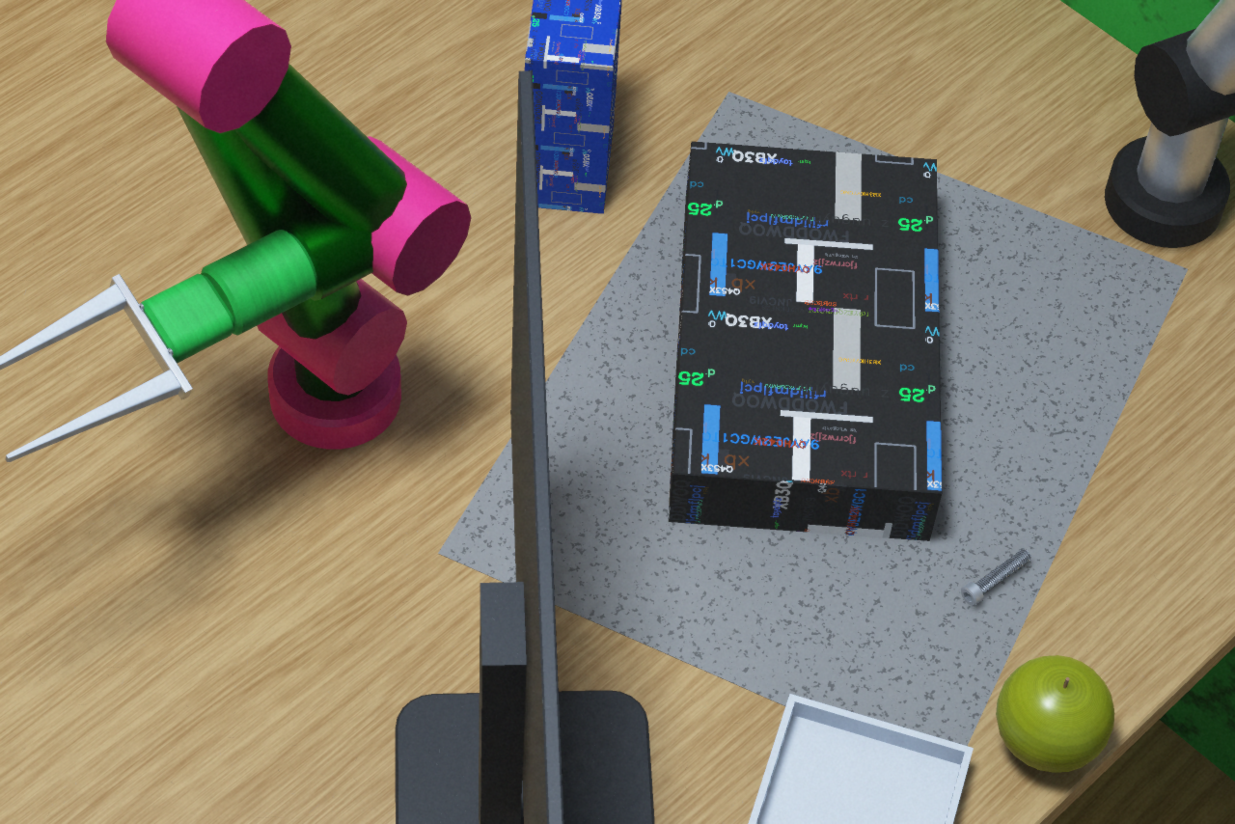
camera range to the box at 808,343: 1.93 metres
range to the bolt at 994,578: 1.89 metres
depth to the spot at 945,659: 1.86 metres
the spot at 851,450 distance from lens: 1.88 metres
